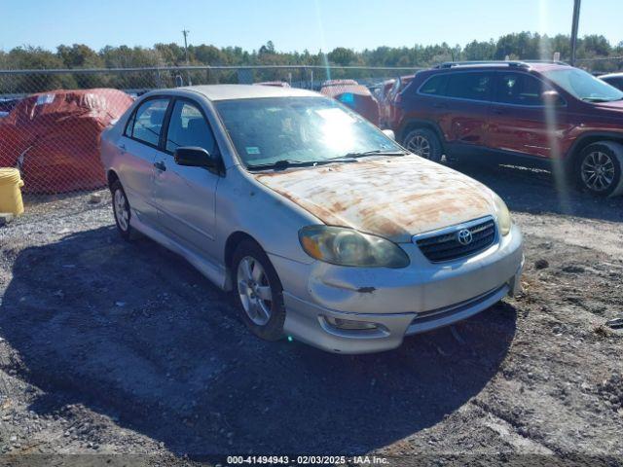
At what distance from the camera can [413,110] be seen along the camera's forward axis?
943 centimetres

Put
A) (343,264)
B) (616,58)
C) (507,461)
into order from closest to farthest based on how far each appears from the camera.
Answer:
(507,461), (343,264), (616,58)

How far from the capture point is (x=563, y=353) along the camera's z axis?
3.45 m

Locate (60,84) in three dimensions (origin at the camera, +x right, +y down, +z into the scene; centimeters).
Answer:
(-1294, -772, 2730)

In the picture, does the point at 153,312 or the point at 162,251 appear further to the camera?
the point at 162,251

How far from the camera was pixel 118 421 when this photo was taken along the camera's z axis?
9.86ft

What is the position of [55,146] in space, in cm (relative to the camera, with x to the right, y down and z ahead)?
(-426, -145, 882)

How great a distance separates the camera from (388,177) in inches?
154

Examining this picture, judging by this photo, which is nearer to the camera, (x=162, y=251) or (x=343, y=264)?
(x=343, y=264)

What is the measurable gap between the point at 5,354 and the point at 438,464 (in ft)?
9.98

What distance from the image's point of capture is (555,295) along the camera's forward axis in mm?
4285

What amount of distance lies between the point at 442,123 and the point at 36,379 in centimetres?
743

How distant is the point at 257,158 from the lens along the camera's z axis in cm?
404

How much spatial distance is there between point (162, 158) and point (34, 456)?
274 centimetres

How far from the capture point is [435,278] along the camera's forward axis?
3.08 metres

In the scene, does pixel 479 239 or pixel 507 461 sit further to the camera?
pixel 479 239

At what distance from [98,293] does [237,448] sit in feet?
8.41

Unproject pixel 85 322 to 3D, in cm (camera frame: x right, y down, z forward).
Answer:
(-180, 71, 420)

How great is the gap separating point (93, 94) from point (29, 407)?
295 inches

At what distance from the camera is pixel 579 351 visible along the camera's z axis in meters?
3.46

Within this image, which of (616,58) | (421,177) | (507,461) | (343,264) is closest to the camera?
(507,461)

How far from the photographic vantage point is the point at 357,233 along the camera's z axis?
3156 mm

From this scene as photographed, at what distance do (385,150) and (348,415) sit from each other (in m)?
2.50
